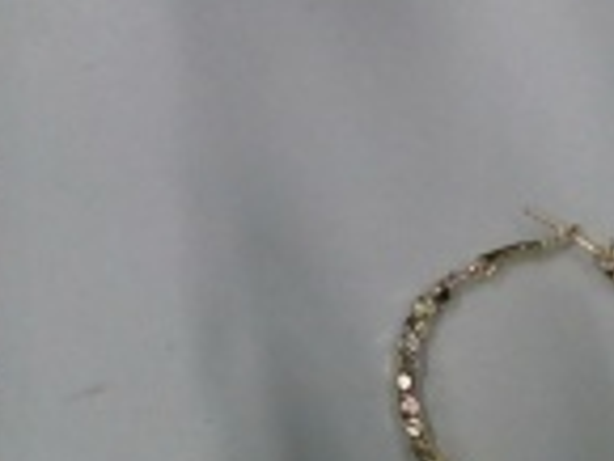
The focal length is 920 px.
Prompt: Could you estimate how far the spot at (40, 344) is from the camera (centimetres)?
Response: 15 cm.

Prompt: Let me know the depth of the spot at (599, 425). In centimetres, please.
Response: 13 cm.

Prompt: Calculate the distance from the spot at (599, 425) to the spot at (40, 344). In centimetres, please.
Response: 8 cm.

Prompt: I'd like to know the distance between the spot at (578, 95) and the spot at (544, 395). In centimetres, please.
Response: 5 cm.

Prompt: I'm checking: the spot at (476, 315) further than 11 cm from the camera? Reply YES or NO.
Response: YES.

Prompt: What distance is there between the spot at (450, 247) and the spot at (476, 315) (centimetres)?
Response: 1 cm.

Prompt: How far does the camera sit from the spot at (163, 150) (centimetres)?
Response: 15 cm.

